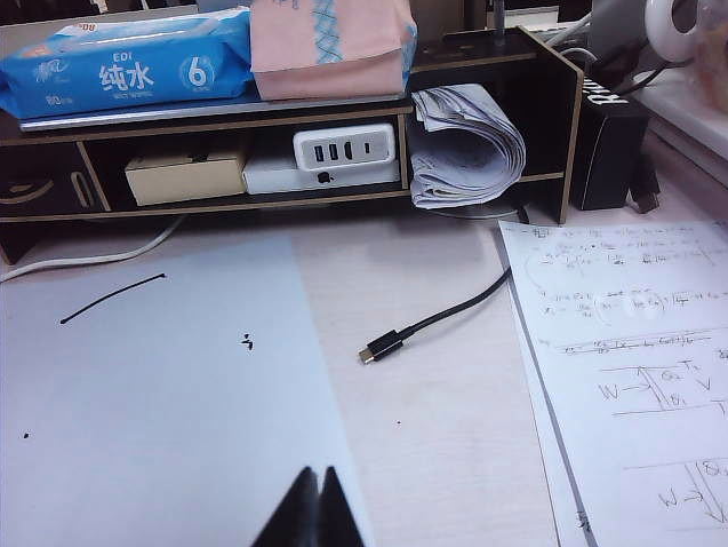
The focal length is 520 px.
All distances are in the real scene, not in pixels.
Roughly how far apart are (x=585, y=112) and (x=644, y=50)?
0.679ft

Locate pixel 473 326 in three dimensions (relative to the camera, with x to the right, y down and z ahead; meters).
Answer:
(0.070, 0.034, 0.331)

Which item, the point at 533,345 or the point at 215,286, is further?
the point at 215,286

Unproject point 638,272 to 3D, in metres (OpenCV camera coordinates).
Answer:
(0.191, 0.000, 0.362)

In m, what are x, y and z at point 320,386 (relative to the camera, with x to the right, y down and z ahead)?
(-0.025, 0.065, 0.302)

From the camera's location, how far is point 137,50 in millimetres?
375

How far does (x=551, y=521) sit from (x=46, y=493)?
0.240 meters

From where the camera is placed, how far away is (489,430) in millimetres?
264

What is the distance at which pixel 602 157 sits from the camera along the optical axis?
41.2 centimetres

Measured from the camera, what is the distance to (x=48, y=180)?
412 mm

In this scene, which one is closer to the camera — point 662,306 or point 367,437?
point 367,437

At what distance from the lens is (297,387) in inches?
11.91

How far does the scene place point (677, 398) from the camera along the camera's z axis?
0.878 feet

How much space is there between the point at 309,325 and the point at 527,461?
0.534 feet

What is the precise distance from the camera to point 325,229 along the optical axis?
45.9cm

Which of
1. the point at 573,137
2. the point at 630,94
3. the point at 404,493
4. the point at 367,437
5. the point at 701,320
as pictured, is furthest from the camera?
the point at 630,94

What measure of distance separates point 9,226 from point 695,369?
0.527 metres

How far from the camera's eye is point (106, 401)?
1.014 feet

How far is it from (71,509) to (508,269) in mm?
298

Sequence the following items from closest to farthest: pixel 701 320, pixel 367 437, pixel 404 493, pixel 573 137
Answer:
pixel 404 493 < pixel 367 437 < pixel 701 320 < pixel 573 137

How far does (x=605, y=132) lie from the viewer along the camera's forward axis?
400mm

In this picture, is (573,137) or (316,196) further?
(316,196)

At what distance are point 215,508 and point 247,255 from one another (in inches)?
9.06
